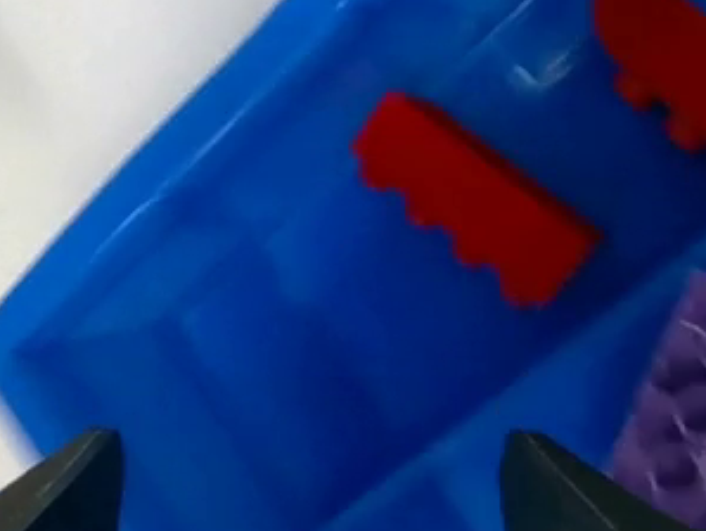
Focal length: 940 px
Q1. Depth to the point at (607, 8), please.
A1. about 21.6 centimeters

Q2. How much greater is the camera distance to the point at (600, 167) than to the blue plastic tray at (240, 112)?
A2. about 5.0 centimeters

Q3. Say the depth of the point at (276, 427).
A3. about 28.9 centimeters

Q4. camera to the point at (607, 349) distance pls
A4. about 25.0 centimeters

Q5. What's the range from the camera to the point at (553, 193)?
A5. about 25.4 centimeters

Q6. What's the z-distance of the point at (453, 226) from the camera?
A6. about 23.3 centimeters

